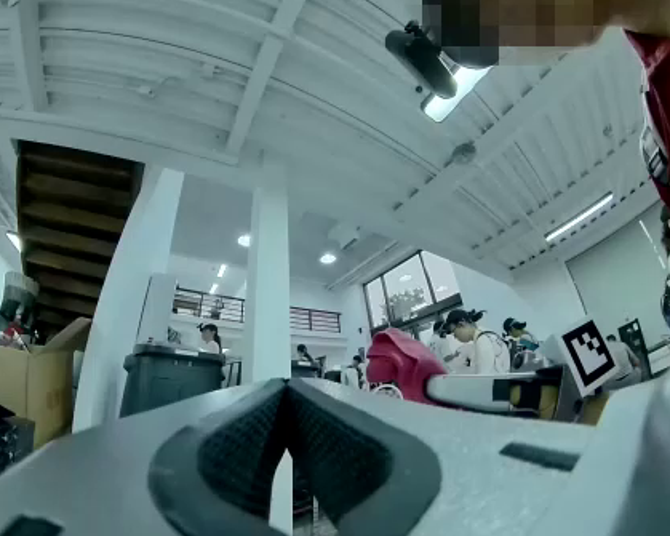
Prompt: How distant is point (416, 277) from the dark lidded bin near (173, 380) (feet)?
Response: Looks like 21.0 ft.

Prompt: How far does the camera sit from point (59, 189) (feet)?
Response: 4.0 ft, roughly.

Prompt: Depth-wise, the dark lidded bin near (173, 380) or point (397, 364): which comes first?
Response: Point (397, 364).

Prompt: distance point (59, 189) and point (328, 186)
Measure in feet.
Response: Looks like 8.4 ft.

